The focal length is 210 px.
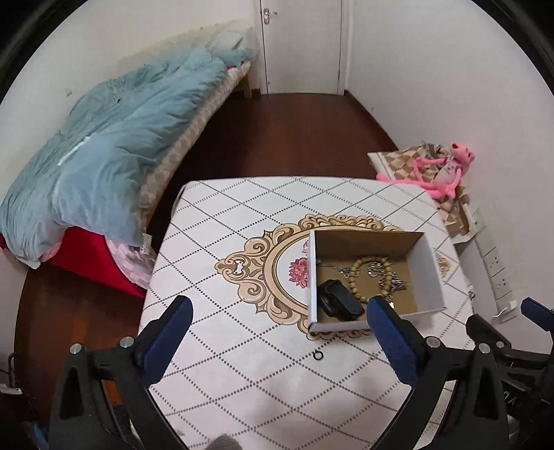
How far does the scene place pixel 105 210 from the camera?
1.051ft

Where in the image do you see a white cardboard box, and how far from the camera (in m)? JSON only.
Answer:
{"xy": [431, 267], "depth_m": 0.242}

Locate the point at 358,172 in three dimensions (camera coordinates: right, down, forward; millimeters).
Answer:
(467, -367, 1151)

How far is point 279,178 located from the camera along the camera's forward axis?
44.5 centimetres

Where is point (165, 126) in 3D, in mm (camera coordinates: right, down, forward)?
(-332, -318, 500)

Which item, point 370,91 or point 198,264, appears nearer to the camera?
point 198,264

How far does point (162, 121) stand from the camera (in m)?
0.495

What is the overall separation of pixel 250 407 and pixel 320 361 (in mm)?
113

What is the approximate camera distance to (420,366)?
0.054m

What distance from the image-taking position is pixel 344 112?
66.24 inches

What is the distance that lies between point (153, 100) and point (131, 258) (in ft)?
1.842

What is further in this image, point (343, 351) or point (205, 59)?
point (205, 59)

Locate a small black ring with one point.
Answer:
[318, 356]

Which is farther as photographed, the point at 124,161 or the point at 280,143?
the point at 280,143

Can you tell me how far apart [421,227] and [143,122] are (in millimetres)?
731

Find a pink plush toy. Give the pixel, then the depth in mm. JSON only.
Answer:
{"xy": [447, 173], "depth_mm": 629}

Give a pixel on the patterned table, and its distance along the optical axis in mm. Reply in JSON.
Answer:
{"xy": [242, 381], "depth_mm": 228}

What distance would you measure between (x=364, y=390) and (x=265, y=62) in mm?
2509

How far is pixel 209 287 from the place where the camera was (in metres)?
0.308

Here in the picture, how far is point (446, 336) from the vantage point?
0.232 metres

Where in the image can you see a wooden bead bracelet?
[355,273]

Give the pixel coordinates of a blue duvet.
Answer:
(104, 145)

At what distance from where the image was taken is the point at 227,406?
20.6cm
